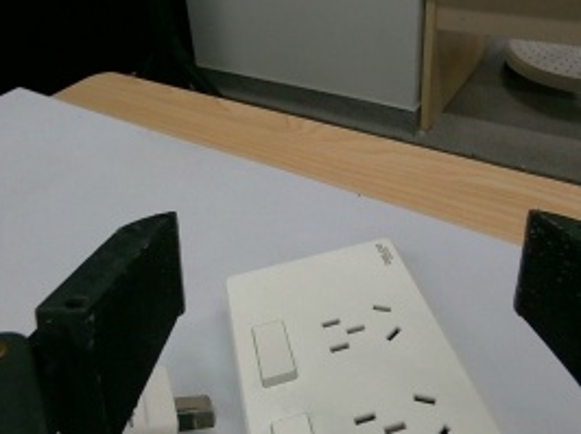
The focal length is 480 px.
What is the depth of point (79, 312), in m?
0.068
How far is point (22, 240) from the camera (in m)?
0.305
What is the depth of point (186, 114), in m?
0.460
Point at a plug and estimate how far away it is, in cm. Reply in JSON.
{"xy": [167, 415], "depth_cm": 16.9}
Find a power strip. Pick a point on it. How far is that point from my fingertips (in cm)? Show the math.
Where the fingertips would meet: pixel (346, 236), depth ≈ 11.2 cm
Power strip: pixel (363, 400), depth ≈ 17.6 cm
Forward = object depth - fingertip depth = 17.6 - 11.2 = 6.4 cm
Right of the fingertips ≈ 1.1 cm
Down from the fingertips ≈ 6.4 cm
Total distance = √(forward² + right² + down²) = √(6.4² + 1.1² + 6.4²) = 9.1 cm
